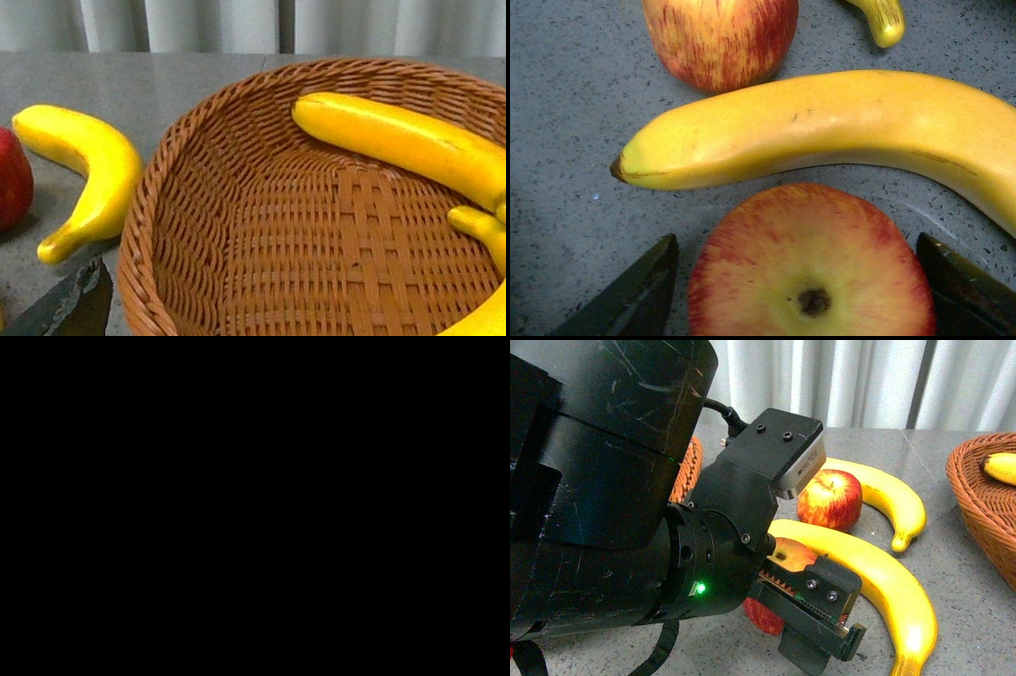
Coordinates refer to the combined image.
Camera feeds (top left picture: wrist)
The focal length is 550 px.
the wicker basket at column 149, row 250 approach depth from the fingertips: 11.1 centimetres.
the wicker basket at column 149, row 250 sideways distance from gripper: Left: 6.2 centimetres.
